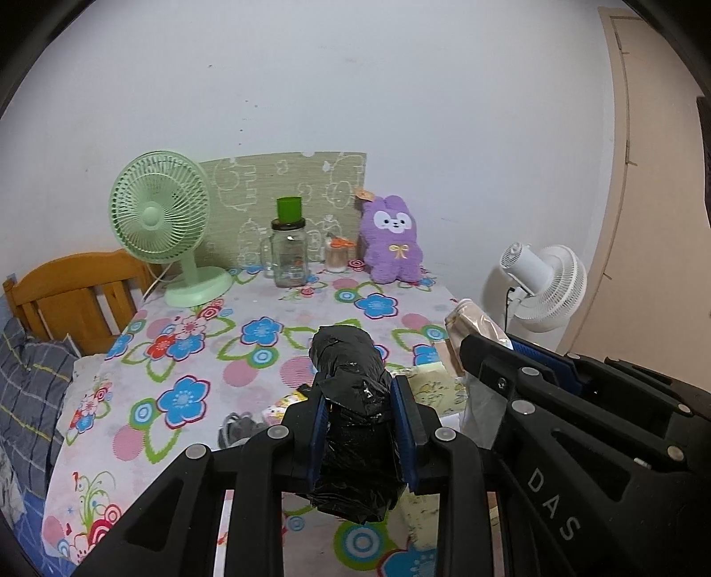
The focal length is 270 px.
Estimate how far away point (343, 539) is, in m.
0.183
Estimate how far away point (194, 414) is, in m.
0.286
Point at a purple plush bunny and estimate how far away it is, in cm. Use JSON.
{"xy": [389, 229], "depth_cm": 59.1}
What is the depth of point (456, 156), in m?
0.622
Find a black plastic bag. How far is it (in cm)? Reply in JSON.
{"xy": [359, 484], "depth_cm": 9.6}
